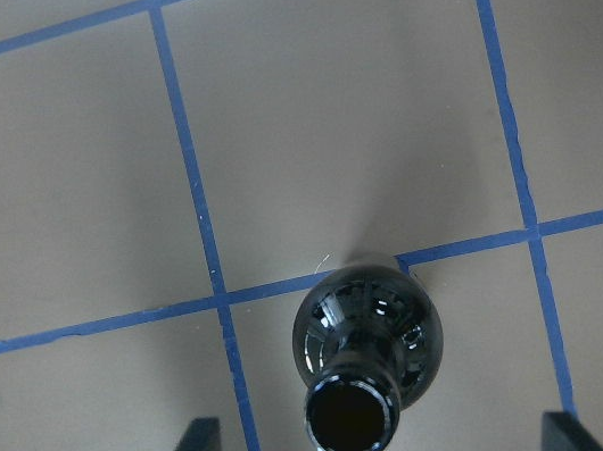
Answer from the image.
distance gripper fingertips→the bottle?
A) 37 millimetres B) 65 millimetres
B

